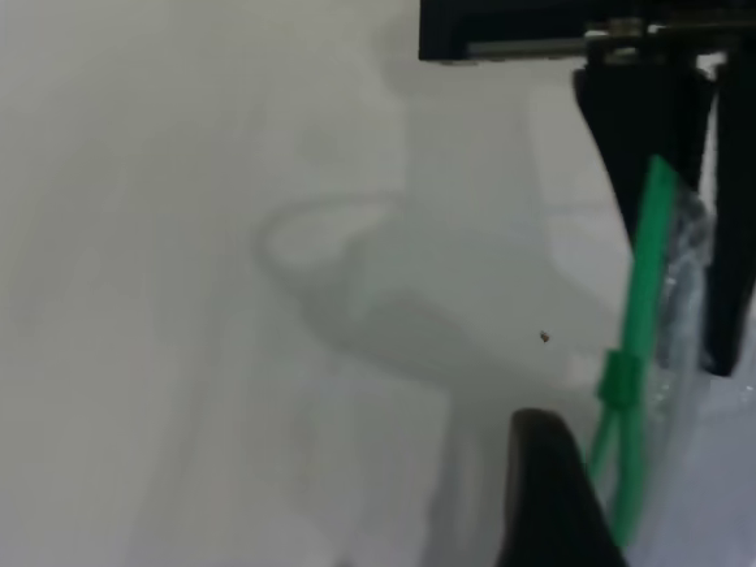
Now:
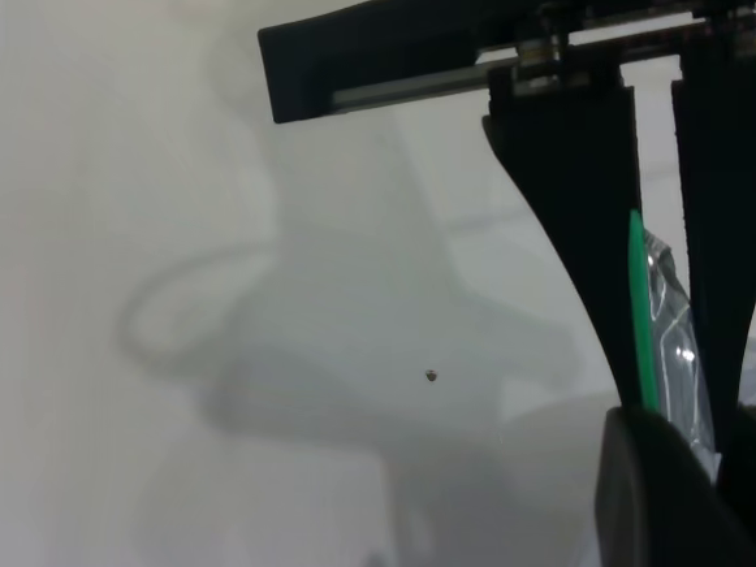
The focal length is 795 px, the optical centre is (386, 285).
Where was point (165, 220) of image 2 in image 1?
[323, 182]
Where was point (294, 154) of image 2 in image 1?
[438, 135]
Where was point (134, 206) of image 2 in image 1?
[298, 168]
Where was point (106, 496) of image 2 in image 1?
[258, 405]
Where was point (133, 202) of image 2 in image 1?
[297, 164]
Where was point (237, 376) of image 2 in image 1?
[374, 321]
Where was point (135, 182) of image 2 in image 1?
[300, 148]
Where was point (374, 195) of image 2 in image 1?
[505, 178]
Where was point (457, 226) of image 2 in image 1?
[579, 213]
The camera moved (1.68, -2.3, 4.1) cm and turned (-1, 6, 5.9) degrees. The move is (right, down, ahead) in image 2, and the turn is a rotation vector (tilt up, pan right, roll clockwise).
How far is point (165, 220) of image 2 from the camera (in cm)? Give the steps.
Same point in image 1: (323, 182)
Lens distortion: small
Corrected for the turn = (323, 182) rotated by (1, -6, -5.9) degrees = (227, 178)
Shift in x = 227 − 165 = 62 px
Pixels from centre = 227 − 386 = -159 px
Depth = (focal length × move right − pixels from centre × move ahead) / shift = (795 × 1.68 − (-159) × 4.1) / 62 = (1335.6 − (-651.9)) / 62 = 1987.5 / 62 = 32.1 cm
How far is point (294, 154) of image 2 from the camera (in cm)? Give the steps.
Same point in image 1: (438, 135)
Lens distortion: small
Corrected for the turn = (438, 135) rotated by (1, -6, -5.9) degrees = (338, 120)
Shift in x = 338 − 294 = 44 px
Pixels from centre = 338 − 386 = -48 px
Depth = (focal length × move right − pixels from centre × move ahead) / shift = (795 × 1.68 − (-48) × 4.1) / 44 = (1335.6 − (-196.8)) / 44 = 1532.4 / 44 = 34.8 cm
